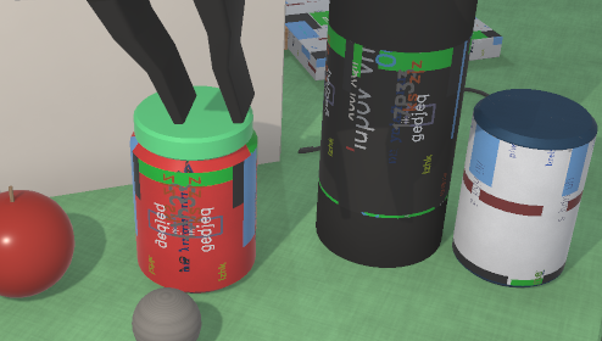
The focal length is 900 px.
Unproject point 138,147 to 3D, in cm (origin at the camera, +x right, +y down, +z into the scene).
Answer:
(-9.7, -1.3, 53.0)

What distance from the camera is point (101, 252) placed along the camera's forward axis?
0.600 metres

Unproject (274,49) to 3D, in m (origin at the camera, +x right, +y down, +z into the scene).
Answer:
(-0.019, -0.089, 0.658)

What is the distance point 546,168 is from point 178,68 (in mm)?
257

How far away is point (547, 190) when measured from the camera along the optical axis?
0.545 meters

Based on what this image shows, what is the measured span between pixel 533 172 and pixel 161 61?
0.265m

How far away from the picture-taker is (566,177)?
21.39 inches

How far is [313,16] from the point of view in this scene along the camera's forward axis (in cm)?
91.3

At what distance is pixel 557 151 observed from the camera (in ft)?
1.743

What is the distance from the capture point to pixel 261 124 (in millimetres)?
688

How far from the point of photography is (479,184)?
56.3cm

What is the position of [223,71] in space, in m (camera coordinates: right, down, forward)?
(-0.030, -0.039, 0.352)

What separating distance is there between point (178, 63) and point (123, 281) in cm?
23.9

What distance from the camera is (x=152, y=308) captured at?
0.498 metres

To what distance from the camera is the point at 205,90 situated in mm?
560
